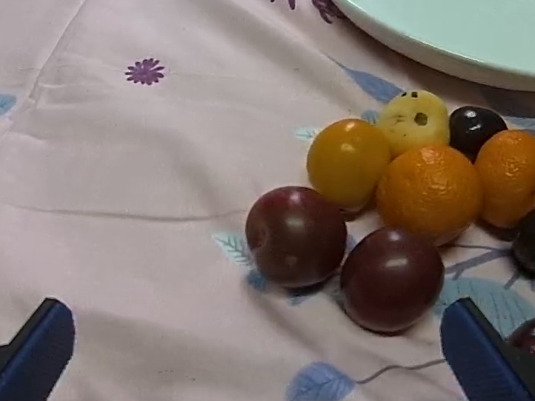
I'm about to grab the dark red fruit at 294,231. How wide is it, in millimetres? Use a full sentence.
The width across the dark red fruit at 294,231 works out to 38 mm.
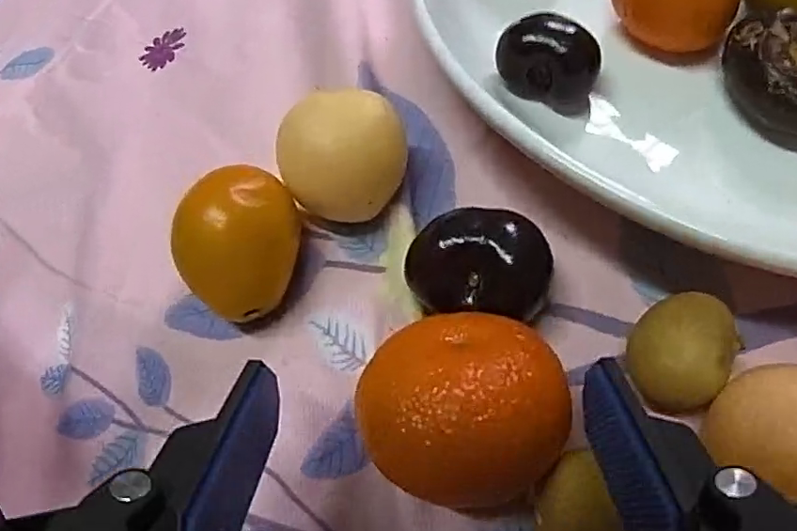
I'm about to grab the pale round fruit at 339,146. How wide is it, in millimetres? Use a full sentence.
The width across the pale round fruit at 339,146 works out to 37 mm.
